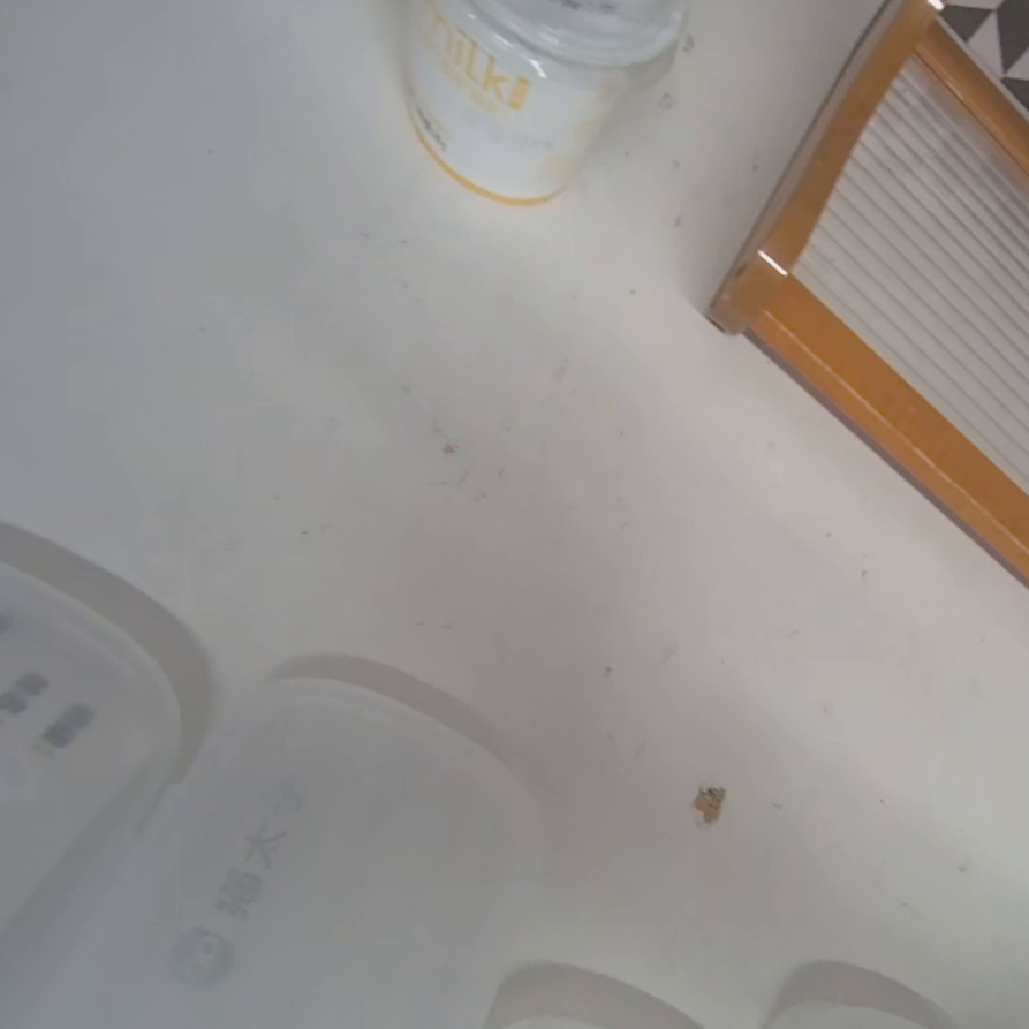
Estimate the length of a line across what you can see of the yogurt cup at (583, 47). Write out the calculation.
True size ≈ 7.0 cm
Opposite edges: (407, 47), (678, 47)
Size in pixels = 678 − 407 = 271 px
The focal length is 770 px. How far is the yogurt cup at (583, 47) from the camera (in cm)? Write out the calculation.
Depth = focal length × true size / size in pixels = 770 × 7.0 / 271 = 19.9 cm
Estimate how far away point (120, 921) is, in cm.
15.5
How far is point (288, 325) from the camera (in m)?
0.202
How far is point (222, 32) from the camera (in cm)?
21.4
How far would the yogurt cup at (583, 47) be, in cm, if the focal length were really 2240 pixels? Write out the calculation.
Depth = focal length × true size / size in pixels = 2240 × 7.0 / 271 = 57.9 cm
